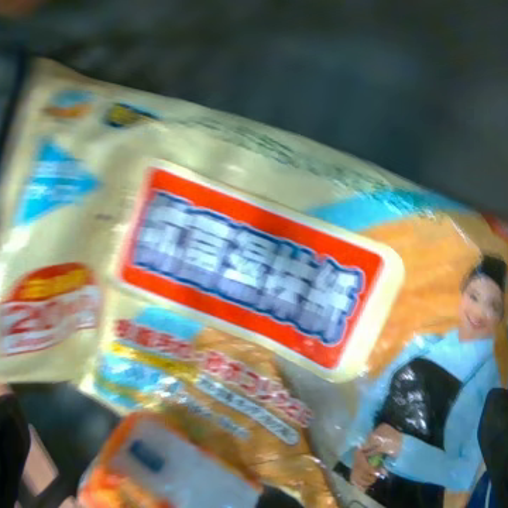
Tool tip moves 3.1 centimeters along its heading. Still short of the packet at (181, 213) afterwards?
yes
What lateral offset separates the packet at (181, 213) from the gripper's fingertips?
From here, 0.025 meters left.
